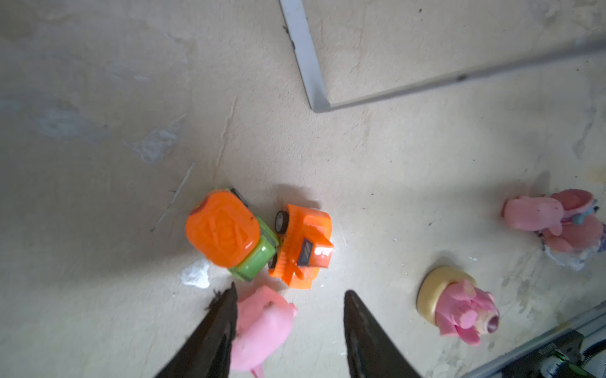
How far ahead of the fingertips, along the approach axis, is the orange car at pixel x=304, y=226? 0.033 m
